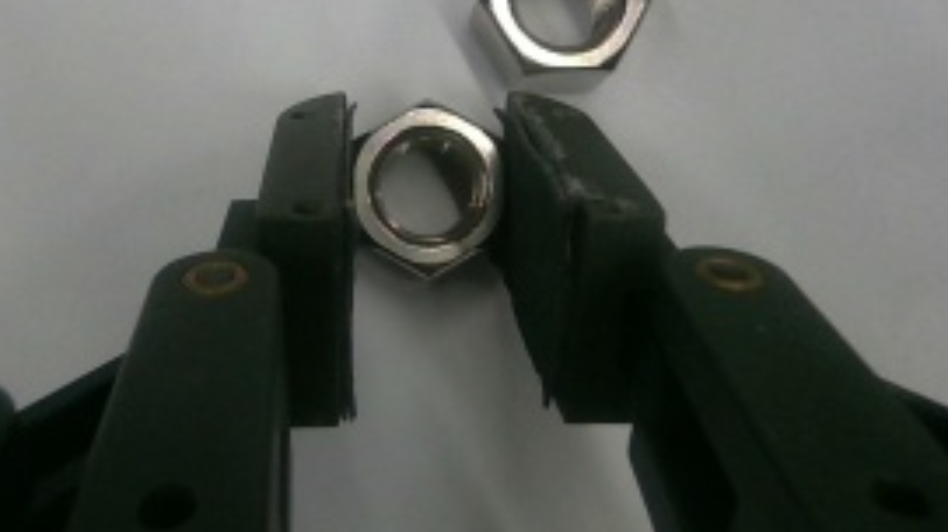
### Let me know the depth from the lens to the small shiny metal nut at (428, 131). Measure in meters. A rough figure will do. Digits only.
0.09

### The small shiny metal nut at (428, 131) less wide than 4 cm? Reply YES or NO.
YES.

